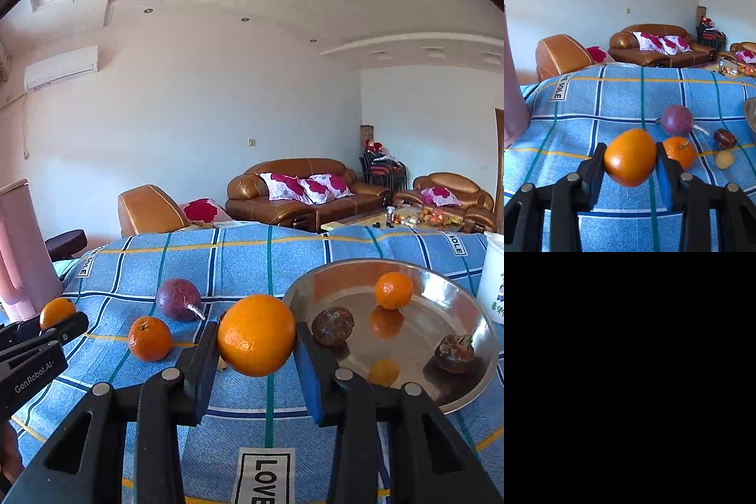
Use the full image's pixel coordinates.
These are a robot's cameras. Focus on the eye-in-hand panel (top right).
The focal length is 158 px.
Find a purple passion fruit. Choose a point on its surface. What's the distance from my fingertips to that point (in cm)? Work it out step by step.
Where the fingertips would meet: at (629, 148), depth ≈ 13.1 cm
Purple passion fruit: at (675, 120), depth ≈ 21.2 cm
Forward = object depth - fingertip depth = 21.2 - 13.1 = 8.1 cm
Right of the fingertips ≈ 6.4 cm
Down from the fingertips ≈ -1.7 cm
Distance = √(forward² + right² + down²) = √(8.1² + 6.4² + (-1.7)²) = 10.5 cm
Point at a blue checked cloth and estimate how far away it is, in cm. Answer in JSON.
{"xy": [608, 106], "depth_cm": 27.7}
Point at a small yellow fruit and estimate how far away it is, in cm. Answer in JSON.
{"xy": [724, 159], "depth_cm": 17.2}
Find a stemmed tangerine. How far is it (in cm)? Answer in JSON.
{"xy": [679, 151], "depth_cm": 16.9}
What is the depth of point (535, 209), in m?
0.054
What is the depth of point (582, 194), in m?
0.066
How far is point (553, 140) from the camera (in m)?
0.220
